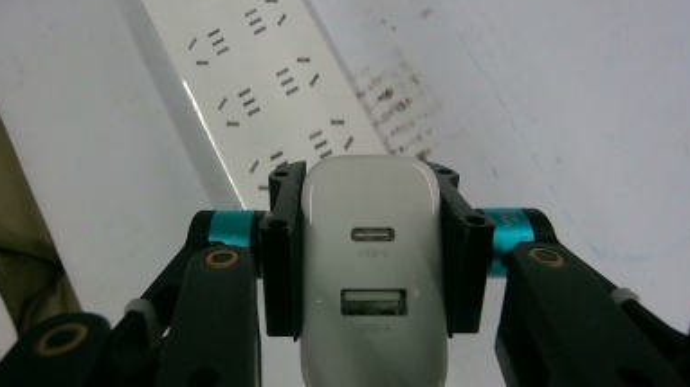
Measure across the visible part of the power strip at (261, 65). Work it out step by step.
Physical size ≈ 8.7 cm
Opposite edges: (190, 102), (322, 35)
Apparent size = √((322 − 190)² + (102 − 35)²) = 148 px
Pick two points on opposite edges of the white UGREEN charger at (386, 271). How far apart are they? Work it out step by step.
Physical size ≈ 2.9 cm
Opposite edges: (305, 271), (440, 271)
Apparent size = 440 − 305 = 135 px
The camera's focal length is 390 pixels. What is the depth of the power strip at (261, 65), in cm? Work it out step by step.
Depth = focal length × physical size / apparent size = 390 × 8.7 / 148 = 22.9 cm
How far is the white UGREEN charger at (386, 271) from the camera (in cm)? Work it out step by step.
Depth = focal length × physical size / apparent size = 390 × 2.9 / 135 = 8.4 cm
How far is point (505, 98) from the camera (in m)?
0.244
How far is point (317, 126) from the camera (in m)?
0.222
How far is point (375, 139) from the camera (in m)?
0.219
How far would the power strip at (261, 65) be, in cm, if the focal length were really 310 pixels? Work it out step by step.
Depth = focal length × physical size / apparent size = 310 × 8.7 / 148 = 18.2 cm
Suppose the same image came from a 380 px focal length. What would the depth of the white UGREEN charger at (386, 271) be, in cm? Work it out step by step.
Depth = focal length × physical size / apparent size = 380 × 2.9 / 135 = 8.2 cm
